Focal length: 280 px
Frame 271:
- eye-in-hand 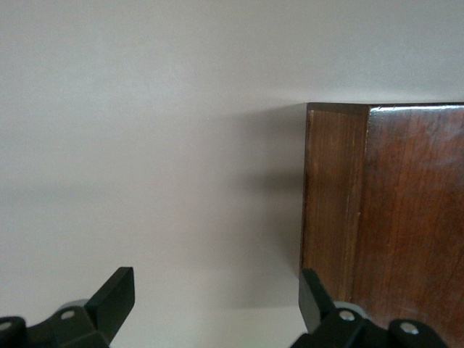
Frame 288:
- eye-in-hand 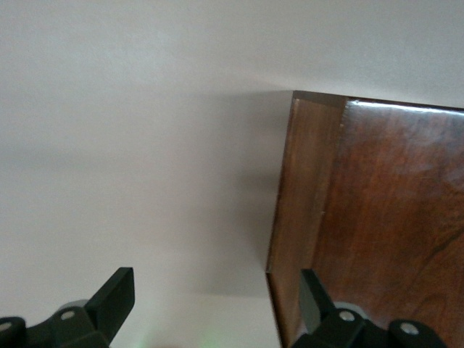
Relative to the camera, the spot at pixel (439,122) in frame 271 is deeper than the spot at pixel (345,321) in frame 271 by 17.6 centimetres.
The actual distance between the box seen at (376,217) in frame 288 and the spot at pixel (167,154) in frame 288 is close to 33.3 centimetres.
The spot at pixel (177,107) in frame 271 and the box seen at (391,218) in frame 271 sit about 35.5 centimetres from each other.
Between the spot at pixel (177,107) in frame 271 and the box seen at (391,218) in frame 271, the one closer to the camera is the box seen at (391,218) in frame 271.
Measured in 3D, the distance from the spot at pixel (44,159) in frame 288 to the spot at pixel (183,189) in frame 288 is 24.2 centimetres.
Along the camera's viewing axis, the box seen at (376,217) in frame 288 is 28.5 centimetres out.
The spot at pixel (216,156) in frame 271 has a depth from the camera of 49.5 centimetres.
